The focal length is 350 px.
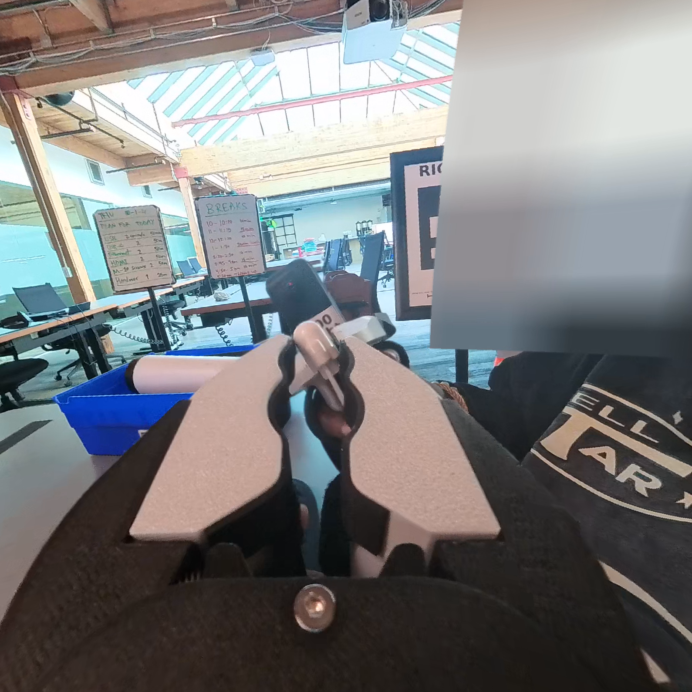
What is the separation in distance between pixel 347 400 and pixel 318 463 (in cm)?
34.7

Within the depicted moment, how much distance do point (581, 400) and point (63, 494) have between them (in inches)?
22.66

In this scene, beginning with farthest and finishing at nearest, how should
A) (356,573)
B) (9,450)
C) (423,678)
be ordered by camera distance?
(9,450) → (356,573) → (423,678)

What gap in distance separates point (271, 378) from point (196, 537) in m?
0.048

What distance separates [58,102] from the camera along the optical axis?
3.828m

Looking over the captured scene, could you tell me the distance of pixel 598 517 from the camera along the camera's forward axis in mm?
221

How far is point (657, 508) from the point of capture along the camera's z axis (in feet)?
0.663

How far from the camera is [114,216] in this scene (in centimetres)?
138.5

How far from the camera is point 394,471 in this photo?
74 millimetres

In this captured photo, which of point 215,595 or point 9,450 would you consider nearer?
point 215,595

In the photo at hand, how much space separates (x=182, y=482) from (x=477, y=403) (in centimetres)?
36.1

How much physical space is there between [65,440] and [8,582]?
1.084 feet

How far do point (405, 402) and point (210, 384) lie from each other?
0.055 m

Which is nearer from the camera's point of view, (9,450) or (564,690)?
(564,690)

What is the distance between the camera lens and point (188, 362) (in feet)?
1.786

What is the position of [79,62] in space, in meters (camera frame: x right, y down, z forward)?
(-2.717, -2.840, 3.514)

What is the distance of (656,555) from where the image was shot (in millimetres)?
188

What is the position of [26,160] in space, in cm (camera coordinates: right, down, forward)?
(-350.6, -200.3, 367.9)

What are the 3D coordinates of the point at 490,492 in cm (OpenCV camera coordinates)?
(2.8, 3.0, 7.1)

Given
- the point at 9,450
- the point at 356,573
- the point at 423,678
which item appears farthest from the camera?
the point at 9,450

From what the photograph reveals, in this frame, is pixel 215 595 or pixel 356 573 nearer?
pixel 215 595

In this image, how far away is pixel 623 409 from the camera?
0.830 ft

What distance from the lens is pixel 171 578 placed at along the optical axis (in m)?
0.052
